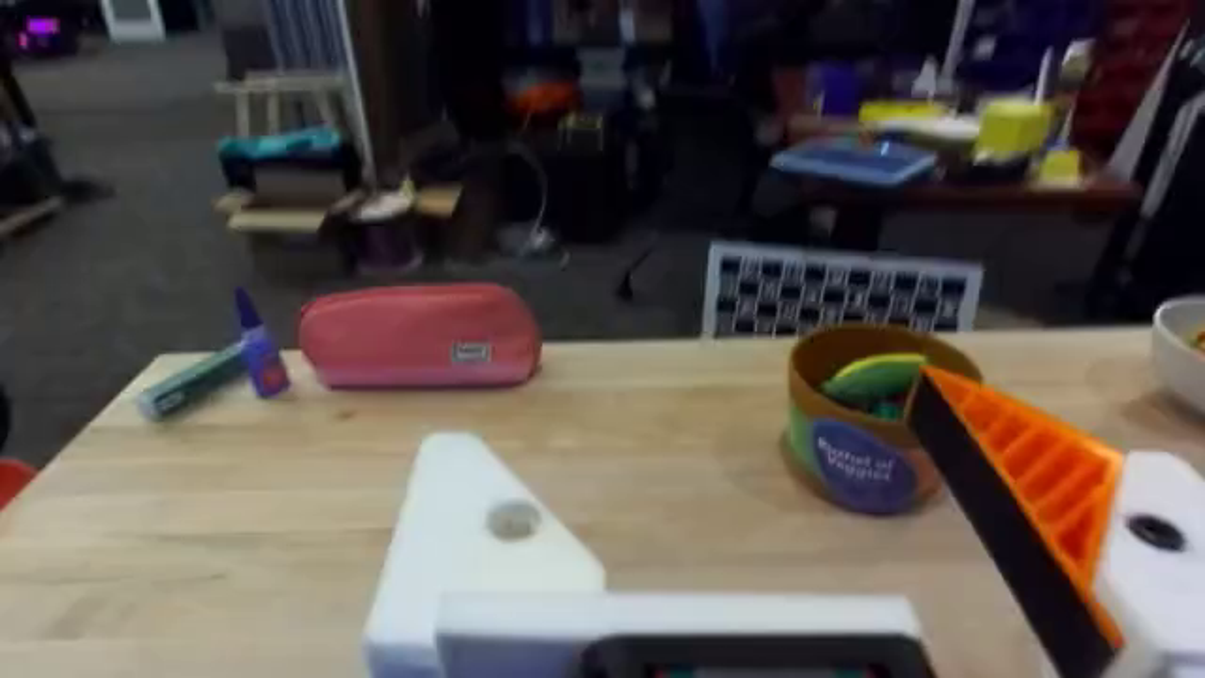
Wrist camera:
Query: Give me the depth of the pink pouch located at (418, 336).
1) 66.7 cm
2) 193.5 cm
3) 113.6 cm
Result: 1)
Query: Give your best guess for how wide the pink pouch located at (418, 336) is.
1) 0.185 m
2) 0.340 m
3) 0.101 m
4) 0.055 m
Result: 3)
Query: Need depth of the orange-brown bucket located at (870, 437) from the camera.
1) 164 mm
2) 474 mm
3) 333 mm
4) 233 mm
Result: 2)
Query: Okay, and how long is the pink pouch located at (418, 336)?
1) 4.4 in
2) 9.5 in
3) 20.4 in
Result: 2)
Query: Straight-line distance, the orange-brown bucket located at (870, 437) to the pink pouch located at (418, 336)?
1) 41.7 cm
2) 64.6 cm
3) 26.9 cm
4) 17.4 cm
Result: 1)
